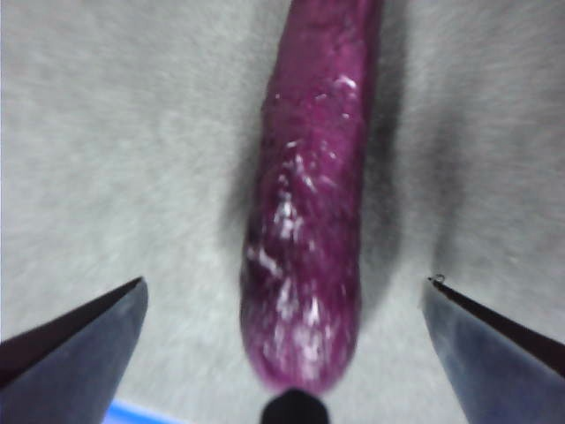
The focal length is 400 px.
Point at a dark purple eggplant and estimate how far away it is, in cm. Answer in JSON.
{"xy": [301, 291], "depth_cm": 11.7}
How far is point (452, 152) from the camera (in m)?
0.138
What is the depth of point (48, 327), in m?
0.093
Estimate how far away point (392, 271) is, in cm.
15.0
